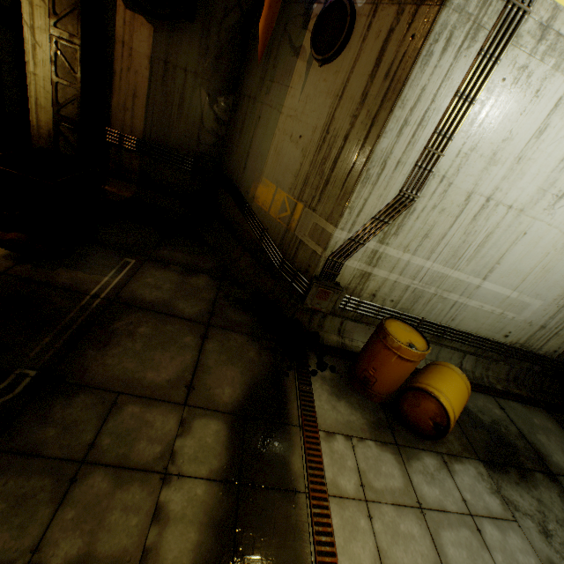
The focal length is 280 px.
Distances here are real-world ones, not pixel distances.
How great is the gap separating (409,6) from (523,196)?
316 cm

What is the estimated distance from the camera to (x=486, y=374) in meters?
6.35

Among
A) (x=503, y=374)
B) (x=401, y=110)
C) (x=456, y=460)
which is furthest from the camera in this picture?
(x=503, y=374)

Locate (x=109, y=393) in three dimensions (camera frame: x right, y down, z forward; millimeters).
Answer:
(-1964, 1271, 3215)

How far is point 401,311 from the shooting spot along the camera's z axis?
5492mm

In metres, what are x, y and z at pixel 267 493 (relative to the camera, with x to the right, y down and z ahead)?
(-0.15, 2.21, 2.94)

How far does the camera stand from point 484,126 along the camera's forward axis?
3.88 meters

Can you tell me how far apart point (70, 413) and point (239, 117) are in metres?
6.27

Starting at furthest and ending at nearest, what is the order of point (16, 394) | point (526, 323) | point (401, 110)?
point (526, 323), point (401, 110), point (16, 394)

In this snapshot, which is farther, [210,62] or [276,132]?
[210,62]

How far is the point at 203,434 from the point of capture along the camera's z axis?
3209mm

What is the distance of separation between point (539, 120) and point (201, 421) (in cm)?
594

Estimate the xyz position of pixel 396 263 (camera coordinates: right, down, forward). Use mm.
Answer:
(2003, -333, 4949)

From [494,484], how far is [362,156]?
5119mm

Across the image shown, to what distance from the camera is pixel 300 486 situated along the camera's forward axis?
312 cm

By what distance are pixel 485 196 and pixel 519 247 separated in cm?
129

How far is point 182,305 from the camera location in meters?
4.86

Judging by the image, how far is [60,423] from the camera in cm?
281

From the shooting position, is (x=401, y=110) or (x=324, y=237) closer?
(x=401, y=110)

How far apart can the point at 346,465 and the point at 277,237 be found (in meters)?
3.96

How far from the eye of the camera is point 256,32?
18.8ft

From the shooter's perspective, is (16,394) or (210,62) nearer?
(16,394)

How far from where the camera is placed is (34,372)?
10.2ft
